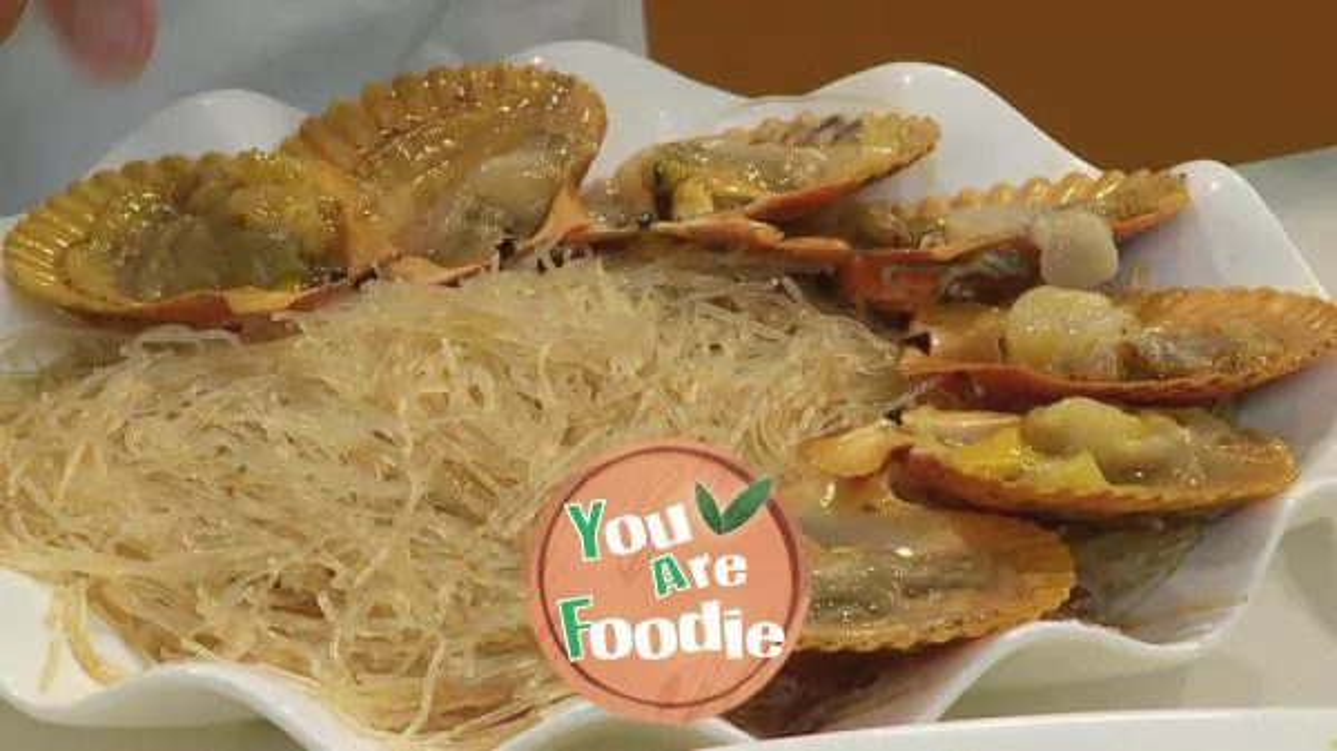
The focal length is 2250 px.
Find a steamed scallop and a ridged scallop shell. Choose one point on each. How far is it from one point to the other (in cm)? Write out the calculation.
Steamed scallop: at (1081, 460), depth: about 35.8 cm
Ridged scallop shell: at (1037, 498), depth: about 35.3 cm
Difference in the image plane: about 1.0 cm
Depth difference = 35.8 - 35.3 = 0.5 cm
Straight-line distance = sqrt(difference in the image plane^2 + depth difference^2) = sqrt(1.0^2 + 0.5^2) = 1.1 cm
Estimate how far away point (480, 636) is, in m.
0.345
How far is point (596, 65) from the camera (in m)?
0.476
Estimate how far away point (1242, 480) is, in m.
0.364
